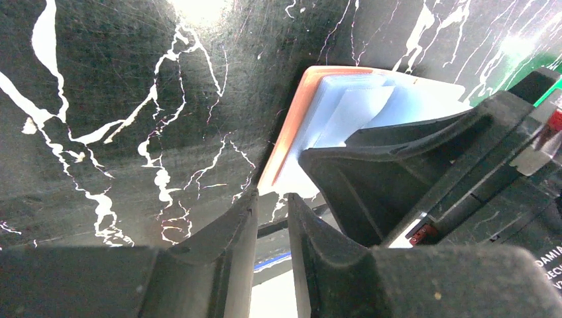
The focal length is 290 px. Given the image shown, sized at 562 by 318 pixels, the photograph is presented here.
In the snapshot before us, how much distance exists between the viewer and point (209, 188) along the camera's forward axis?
0.629 ft

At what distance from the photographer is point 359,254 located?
0.222 feet

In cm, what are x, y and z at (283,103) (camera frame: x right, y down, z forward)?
(0.5, -3.4, 17.0)

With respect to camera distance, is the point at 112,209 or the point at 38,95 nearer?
the point at 38,95

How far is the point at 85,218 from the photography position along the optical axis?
158 millimetres

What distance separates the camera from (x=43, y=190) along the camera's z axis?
0.134 meters

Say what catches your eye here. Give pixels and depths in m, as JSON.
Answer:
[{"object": "holder", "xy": [290, 132], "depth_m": 0.179}]

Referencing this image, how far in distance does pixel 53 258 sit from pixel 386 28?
0.185m

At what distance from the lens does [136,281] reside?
31 mm

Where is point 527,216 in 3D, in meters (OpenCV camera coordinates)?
(0.098, 0.021, 0.110)

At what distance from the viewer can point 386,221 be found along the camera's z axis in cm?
15.2

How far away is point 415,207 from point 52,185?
167 millimetres

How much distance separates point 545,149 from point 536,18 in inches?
9.41

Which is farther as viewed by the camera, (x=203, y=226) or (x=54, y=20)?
(x=203, y=226)

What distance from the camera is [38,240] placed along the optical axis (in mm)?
152

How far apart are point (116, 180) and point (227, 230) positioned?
3.62 inches

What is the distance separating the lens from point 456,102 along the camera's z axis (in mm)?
258

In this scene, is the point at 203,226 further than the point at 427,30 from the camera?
Yes
